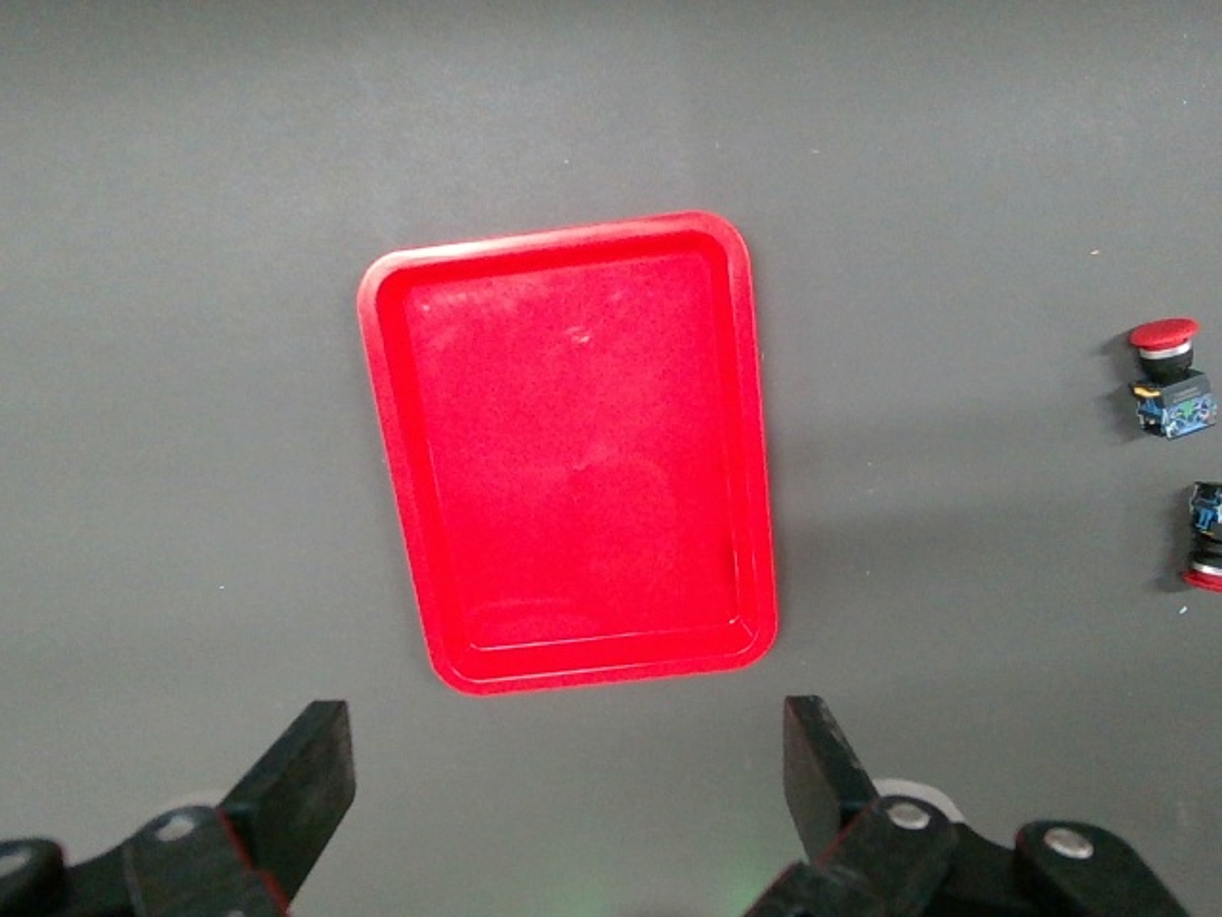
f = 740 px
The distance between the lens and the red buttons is 0.505 m.
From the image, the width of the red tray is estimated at 0.268 m.
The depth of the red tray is 0.547 m.
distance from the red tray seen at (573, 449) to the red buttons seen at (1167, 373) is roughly 0.416 m
